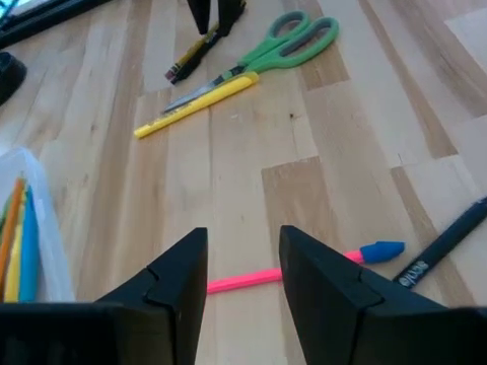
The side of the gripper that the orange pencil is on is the left.
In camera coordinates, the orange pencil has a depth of 327 mm.
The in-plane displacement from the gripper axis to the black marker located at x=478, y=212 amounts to 143 mm right and 24 mm down.
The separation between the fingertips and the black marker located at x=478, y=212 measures 164 mm.
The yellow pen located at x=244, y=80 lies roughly 246 mm from the fingertips.
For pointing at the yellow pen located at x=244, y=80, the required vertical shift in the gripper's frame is up.
